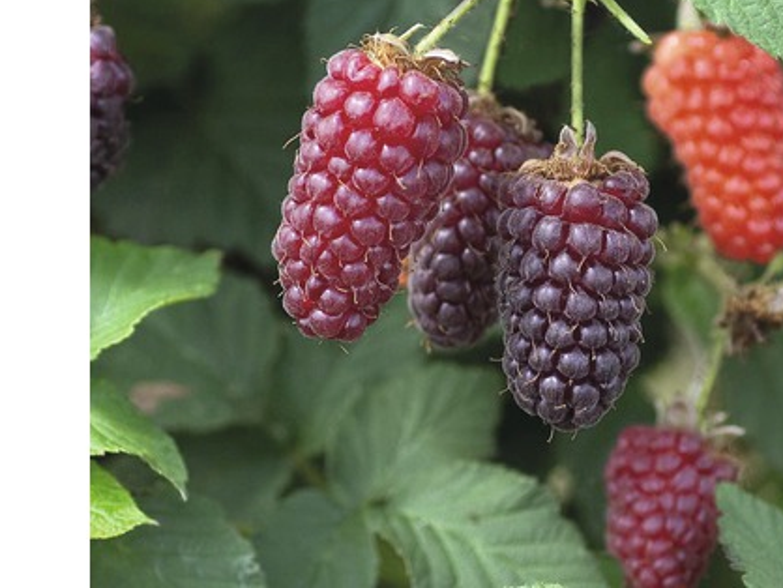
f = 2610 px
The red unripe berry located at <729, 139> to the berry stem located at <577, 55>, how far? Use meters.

Straight line: 0.059 meters.

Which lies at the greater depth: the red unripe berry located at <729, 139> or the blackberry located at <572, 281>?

The farther one is the red unripe berry.

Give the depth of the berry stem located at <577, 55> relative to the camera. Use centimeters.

The depth is 35.6 centimeters.

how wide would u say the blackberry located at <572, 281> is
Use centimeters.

The blackberry located at <572, 281>: about 2.0 centimeters.

